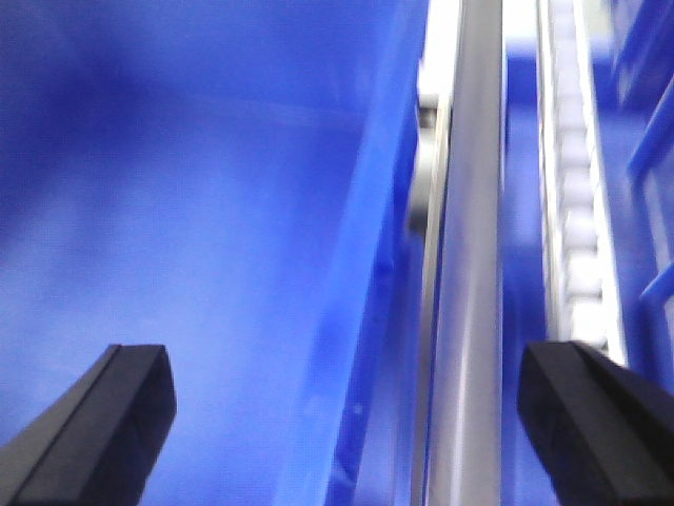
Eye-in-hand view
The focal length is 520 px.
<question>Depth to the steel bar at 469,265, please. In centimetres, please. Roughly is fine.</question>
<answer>Its depth is about 34 cm.</answer>
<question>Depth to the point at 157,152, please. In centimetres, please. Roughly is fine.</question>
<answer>Its depth is about 42 cm.</answer>
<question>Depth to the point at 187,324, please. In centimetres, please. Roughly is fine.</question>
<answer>Its depth is about 34 cm.</answer>
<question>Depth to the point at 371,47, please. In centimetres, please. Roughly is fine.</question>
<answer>Its depth is about 35 cm.</answer>
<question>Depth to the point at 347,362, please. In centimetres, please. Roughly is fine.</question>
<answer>Its depth is about 18 cm.</answer>
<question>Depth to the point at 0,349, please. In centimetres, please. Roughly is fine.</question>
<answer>Its depth is about 34 cm.</answer>
